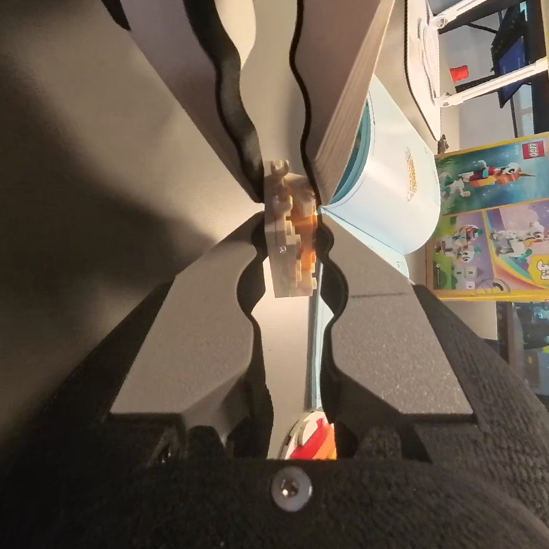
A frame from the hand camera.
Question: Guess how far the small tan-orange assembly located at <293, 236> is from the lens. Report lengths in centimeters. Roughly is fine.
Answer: 11

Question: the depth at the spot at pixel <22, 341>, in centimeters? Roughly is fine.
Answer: 10

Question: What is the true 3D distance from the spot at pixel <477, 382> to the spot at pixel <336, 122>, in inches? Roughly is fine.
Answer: 3

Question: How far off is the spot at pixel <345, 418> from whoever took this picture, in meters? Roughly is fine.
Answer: 0.08

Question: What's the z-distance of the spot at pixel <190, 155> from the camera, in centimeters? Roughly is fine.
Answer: 15

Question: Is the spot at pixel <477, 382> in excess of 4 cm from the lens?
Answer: Yes.

